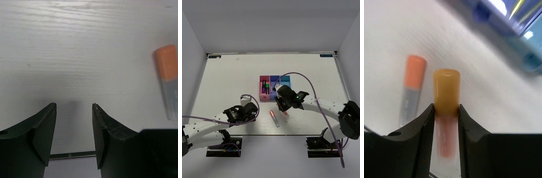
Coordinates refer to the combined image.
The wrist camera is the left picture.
what sideways move puts the gripper in line with the red pen near x=168, y=79?
(A) left 126 millimetres
(B) right 126 millimetres
(B)
